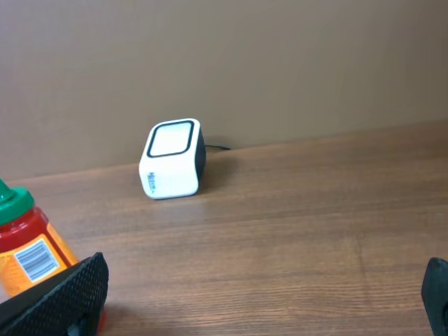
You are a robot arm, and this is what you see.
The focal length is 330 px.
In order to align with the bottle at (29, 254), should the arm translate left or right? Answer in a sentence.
In this image, the bottle at (29, 254) sits on the gripper's left.

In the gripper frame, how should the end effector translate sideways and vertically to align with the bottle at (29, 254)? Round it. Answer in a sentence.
Aligning the claw with the bottle at (29, 254) in the gripper's own frame takes 0.12 m to the left and 0.04 m down.

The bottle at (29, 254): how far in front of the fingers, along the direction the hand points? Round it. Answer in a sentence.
The bottle at (29, 254) lies ahead of the gripper tips, along the gripper axis, by 0.05 m.

